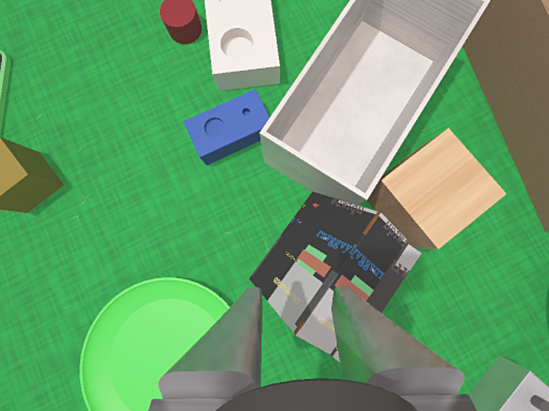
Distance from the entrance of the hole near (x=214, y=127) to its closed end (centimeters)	0.4
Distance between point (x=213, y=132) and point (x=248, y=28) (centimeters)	9.2
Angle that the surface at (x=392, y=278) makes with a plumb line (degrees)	90
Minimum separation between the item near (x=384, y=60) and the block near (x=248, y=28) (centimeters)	2.9
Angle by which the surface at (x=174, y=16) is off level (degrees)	0
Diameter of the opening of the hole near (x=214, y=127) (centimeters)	1.7
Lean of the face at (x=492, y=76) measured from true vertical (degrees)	0
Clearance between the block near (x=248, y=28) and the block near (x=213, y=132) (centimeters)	1.6
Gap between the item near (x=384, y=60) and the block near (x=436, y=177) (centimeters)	0.4
